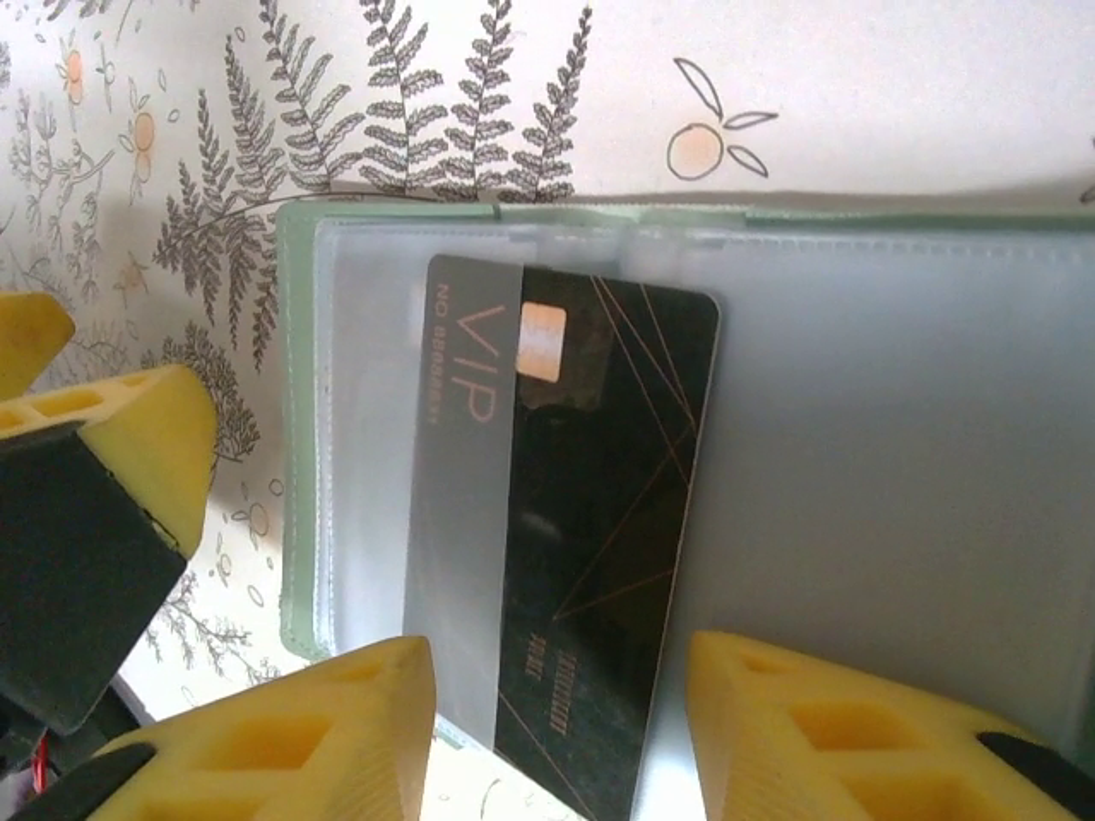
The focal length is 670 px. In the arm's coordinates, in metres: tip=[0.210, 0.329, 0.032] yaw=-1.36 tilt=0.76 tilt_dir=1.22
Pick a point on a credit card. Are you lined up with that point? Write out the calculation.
Credit card: at (580, 513)
Going straight down, the gripper lands at: (621, 629)
Offset right in the picture ≈ -0.006 m
Offset up in the picture ≈ 0.018 m
Picture right, in the arm's axes = (cos(yaw), sin(yaw)) = (cos(-1.36), sin(-1.36)) = (0.209, -0.978)
Picture up, in the arm's axes = (-sin(yaw), cos(yaw)) = (0.978, 0.209)
Move = offset right × picture right + offset up × picture up = -0.006 × (0.209, -0.978) + 0.018 × (0.978, 0.209) = (0.016, 0.010) m
Goal = tip + move = (0.210, 0.329) + (0.016, 0.010) = (0.226, 0.339) m
Distance to move = √(0.016² + 0.010²) = 0.019 m
Lined up (within 0.02 m)? 0.019 < 0.02, so yes
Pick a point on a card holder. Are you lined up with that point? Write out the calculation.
Card holder: at (301, 428)
Going straight down, the gripper lands at: (621, 629)
Offset right in the picture ≈ -0.087 m
Offset up in the picture ≈ 0.028 m
Picture right, in the arm's axes = (cos(yaw), sin(yaw)) = (cos(-1.36), sin(-1.36)) = (0.209, -0.978)
Picture up, in the arm's axes = (-sin(yaw), cos(yaw)) = (0.978, 0.209)
Move = offset right × picture right + offset up × picture up = -0.087 × (0.209, -0.978) + 0.028 × (0.978, 0.209) = (0.009, 0.091) m
Goal = tip + move = (0.210, 0.329) + (0.009, 0.091) = (0.219, 0.420) m
Distance to move = √(0.009² + 0.091²) = 0.091 m
Lined up (within 0.02 m)? 0.091 ≥ 0.02, so no
